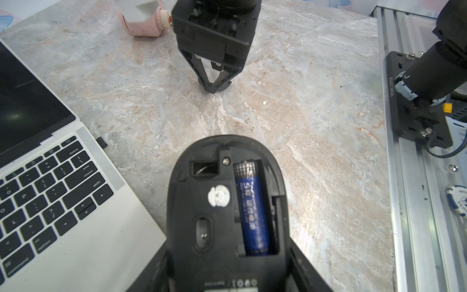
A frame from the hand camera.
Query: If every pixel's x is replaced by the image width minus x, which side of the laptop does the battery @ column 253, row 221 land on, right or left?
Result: Left
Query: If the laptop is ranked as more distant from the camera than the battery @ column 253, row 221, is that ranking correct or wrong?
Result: Correct
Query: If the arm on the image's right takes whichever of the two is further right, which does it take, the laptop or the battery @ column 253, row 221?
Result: The battery
